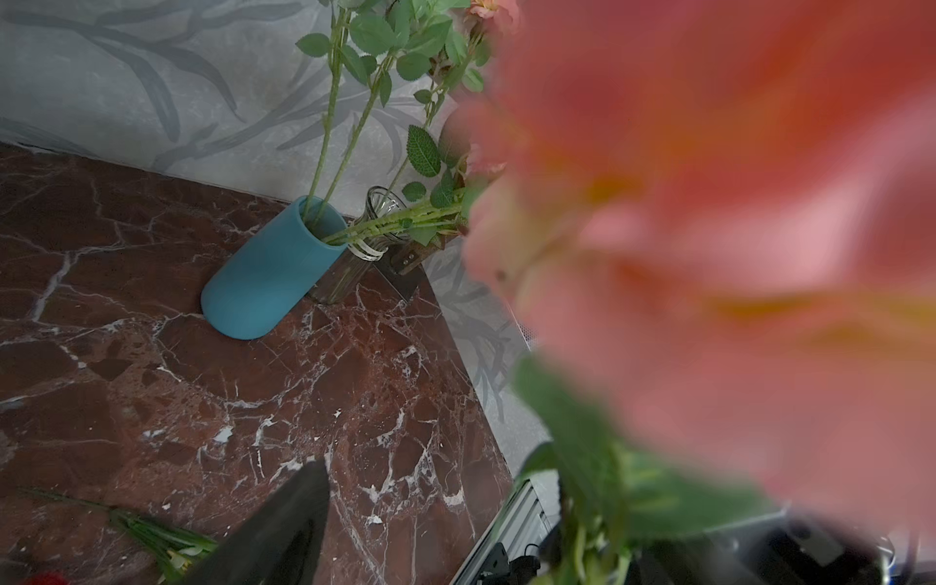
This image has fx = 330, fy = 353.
Lateral shift needed to align the end effector with the blue vase located at (268, 273)? I need it in meters. Round it. Reply in plain English. It's 0.23 metres left.
How far is the blue vase located at (268, 273) from where the picture was taken? I need it in meters. Round it. Reply in plain English. I'd say 0.39 metres.
